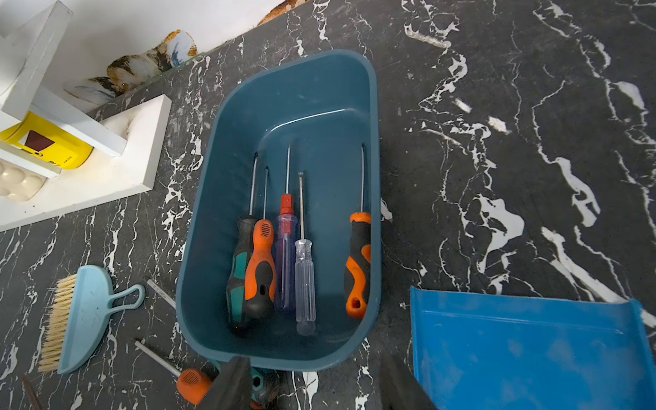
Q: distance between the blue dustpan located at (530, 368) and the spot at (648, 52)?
24.2 cm
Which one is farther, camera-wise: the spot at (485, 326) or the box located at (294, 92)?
The box located at (294, 92)
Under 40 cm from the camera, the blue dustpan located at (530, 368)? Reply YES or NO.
YES
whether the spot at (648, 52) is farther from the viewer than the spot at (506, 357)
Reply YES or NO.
YES
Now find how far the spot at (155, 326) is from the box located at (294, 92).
28.4 cm
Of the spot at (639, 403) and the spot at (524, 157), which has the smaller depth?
The spot at (639, 403)
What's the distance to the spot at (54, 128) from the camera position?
41.2 cm
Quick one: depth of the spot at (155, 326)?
30.9 cm
